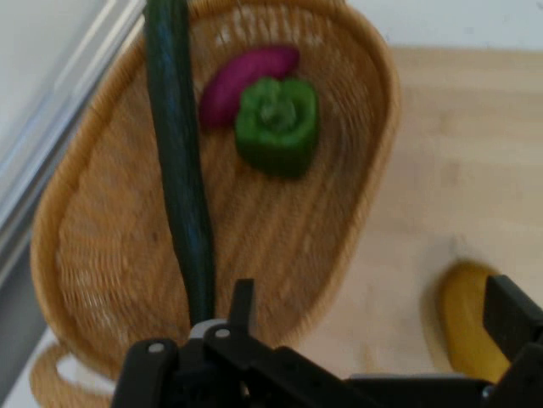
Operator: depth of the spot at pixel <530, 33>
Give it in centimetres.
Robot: Around 48.2 cm.
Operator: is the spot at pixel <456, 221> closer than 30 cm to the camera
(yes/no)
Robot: No.
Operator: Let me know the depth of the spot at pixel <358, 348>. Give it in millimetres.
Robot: Its depth is about 411 mm.
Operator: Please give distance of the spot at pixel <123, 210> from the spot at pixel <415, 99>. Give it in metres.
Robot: roughly 0.292 m
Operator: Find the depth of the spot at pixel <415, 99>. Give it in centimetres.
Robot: The camera is 47.9 cm from the spot at pixel <415, 99>.
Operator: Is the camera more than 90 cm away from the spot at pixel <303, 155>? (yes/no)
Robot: No.
